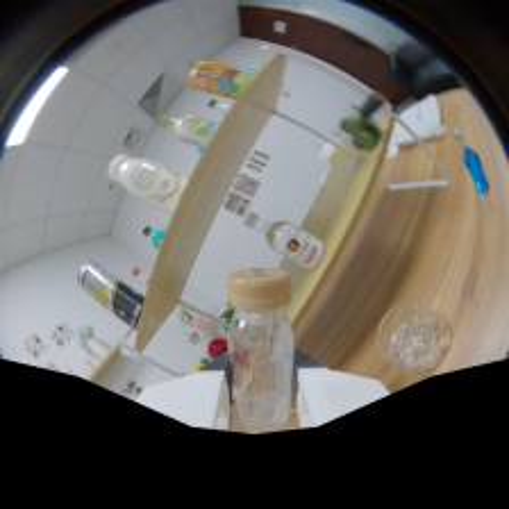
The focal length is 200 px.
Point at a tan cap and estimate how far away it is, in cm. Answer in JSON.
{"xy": [251, 289], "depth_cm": 8.8}
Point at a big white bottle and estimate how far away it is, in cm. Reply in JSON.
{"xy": [146, 178], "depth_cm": 20.4}
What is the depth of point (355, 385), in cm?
6.5
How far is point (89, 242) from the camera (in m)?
1.646
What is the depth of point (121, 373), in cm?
74.3
